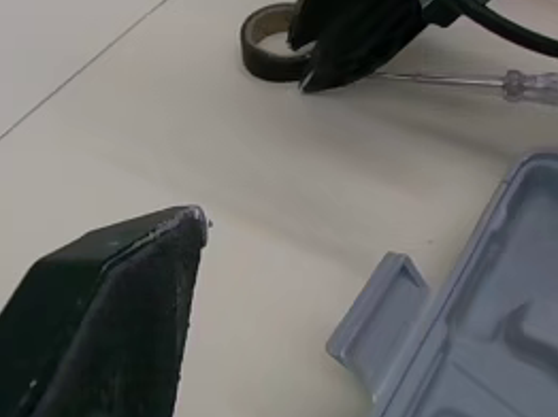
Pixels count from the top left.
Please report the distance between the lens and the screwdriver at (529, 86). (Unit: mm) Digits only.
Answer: 343
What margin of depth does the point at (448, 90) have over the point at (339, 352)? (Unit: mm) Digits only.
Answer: 118
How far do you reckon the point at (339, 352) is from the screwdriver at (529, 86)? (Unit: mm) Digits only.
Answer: 164
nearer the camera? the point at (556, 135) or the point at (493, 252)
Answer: point at (493, 252)
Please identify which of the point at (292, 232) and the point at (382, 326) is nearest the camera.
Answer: point at (382, 326)
